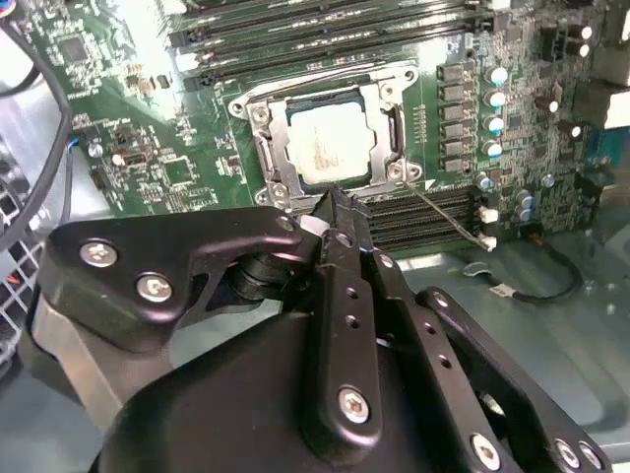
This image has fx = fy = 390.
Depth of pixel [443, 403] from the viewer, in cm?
approx. 7.1 centimeters
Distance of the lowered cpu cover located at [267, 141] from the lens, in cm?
approx. 21.8 centimeters
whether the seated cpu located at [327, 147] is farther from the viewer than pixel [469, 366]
yep
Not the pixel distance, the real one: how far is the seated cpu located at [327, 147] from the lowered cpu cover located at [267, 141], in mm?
approx. 34 millimeters
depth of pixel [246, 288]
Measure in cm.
approx. 10.6 centimeters
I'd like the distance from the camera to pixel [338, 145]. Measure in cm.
approx. 21.8 centimeters
